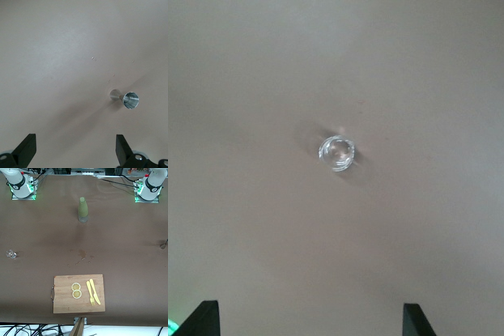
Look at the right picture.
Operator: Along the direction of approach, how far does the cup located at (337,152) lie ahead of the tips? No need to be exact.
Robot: about 0.34 metres
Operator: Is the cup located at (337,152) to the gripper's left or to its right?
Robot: right
